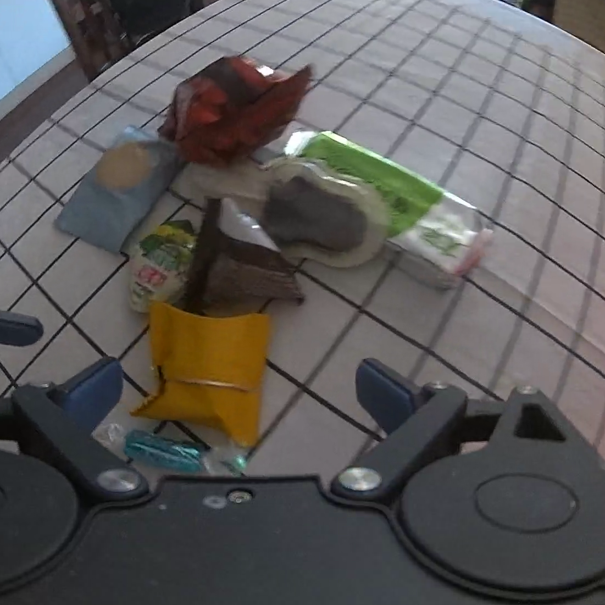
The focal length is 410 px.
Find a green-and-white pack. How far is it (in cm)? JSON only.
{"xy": [386, 190], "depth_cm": 20.2}
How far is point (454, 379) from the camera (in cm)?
17.0
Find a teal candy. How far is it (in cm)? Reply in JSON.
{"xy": [162, 449], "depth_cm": 16.1}
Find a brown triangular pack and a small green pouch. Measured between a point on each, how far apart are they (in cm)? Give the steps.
Brown triangular pack: at (251, 272), depth: about 17.9 cm
Small green pouch: at (162, 260), depth: about 19.9 cm
Difference in the image plane: about 4.4 cm
Depth difference = 19.9 - 17.9 = 2.0 cm
Straight-line distance = sqrt(difference in the image plane^2 + depth difference^2) = sqrt(4.4^2 + 2.0^2) = 4.8 cm
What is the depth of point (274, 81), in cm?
19.6
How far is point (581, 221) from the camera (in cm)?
20.2
